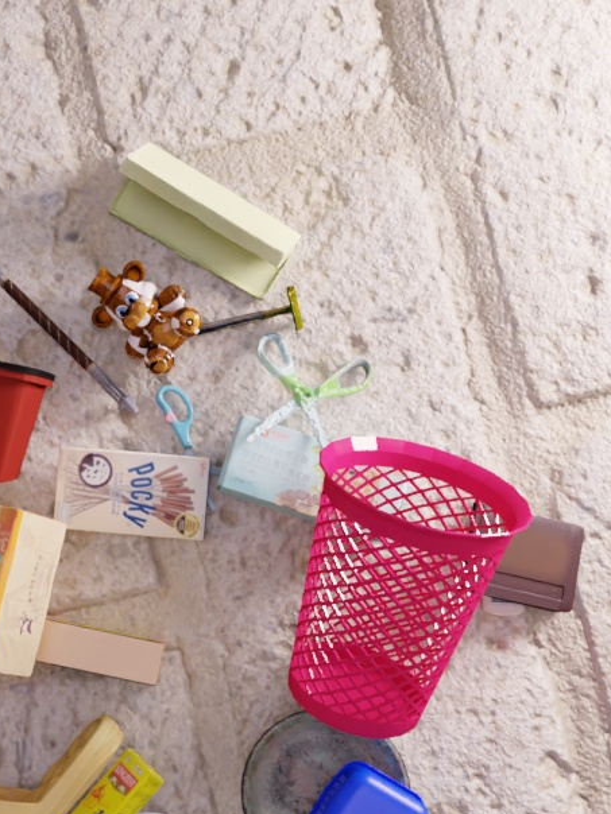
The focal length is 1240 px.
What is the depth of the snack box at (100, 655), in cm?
117.4
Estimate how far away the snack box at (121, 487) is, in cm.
121.4
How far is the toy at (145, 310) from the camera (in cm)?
122.3
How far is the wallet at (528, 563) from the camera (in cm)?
118.4
